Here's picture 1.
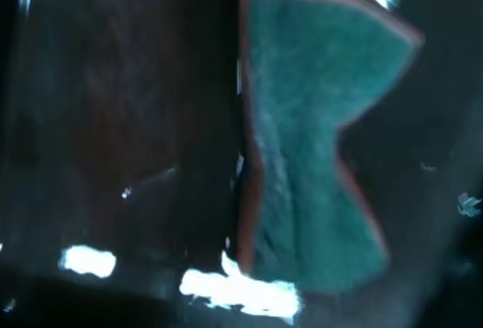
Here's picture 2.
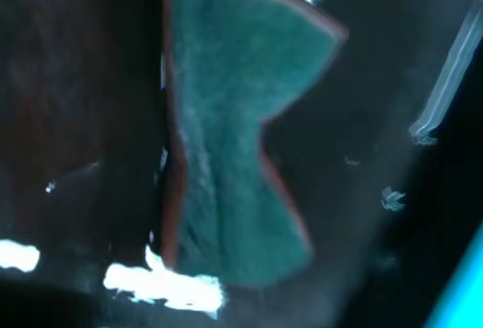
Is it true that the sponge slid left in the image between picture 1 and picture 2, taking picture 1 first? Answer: Yes
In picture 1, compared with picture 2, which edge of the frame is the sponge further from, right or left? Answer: Left
